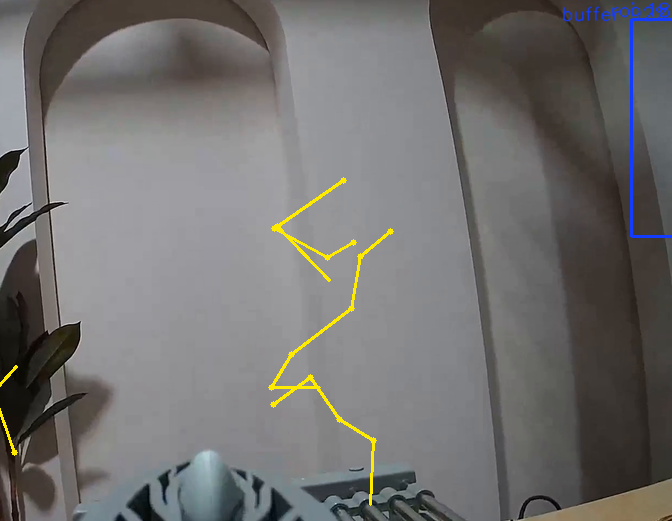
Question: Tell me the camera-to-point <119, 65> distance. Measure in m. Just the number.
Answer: 1.69

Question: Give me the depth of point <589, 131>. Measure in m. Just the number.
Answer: 2.17

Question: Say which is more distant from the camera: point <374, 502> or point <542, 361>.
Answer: point <542, 361>

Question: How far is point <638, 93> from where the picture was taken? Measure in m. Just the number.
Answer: 2.03

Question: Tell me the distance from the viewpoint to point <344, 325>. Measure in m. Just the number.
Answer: 1.59

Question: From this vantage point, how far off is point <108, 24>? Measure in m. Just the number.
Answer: 1.70

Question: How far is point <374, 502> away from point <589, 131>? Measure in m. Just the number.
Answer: 2.20

